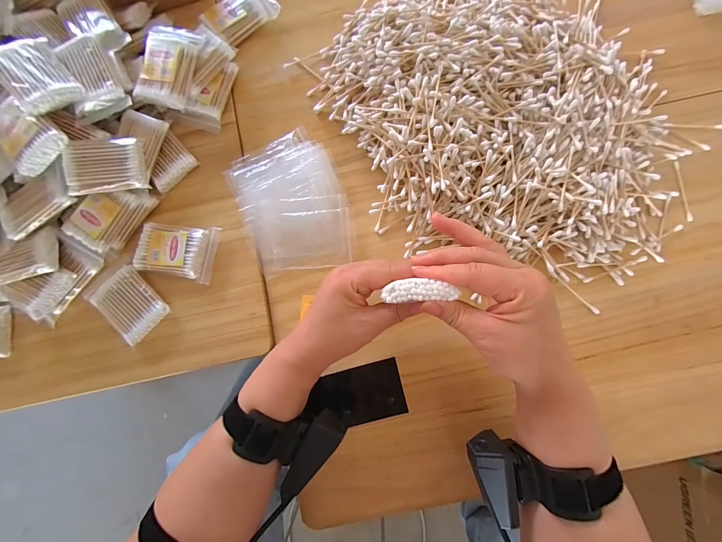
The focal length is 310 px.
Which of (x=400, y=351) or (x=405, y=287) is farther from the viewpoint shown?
(x=400, y=351)

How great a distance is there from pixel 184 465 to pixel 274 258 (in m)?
0.210

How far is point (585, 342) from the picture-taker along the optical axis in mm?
338

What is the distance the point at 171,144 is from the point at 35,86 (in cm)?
12.0

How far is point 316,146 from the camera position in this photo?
36.4 centimetres

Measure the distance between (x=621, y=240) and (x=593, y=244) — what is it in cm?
4.7

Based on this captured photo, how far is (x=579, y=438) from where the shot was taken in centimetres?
22.5

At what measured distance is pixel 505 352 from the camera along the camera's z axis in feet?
0.719

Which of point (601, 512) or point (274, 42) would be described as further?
point (274, 42)

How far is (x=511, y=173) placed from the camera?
0.325 metres

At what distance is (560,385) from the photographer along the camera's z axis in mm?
217

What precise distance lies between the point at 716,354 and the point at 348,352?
399mm

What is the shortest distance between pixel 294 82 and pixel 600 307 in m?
0.452

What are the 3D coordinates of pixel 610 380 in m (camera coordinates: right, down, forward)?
(0.272, 0.119, 0.332)

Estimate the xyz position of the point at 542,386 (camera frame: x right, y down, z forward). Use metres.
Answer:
(0.132, 0.084, 0.222)

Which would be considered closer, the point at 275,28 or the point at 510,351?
the point at 510,351

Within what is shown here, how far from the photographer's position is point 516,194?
0.324 m

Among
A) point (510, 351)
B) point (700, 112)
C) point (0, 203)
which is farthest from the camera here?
point (700, 112)

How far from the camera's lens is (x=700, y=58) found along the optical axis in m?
0.369

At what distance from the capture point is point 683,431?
32.2 cm

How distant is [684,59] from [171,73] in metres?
0.607

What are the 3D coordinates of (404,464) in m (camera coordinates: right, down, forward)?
(0.047, 0.208, 0.329)

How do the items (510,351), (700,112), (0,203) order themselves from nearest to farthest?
(510,351)
(0,203)
(700,112)
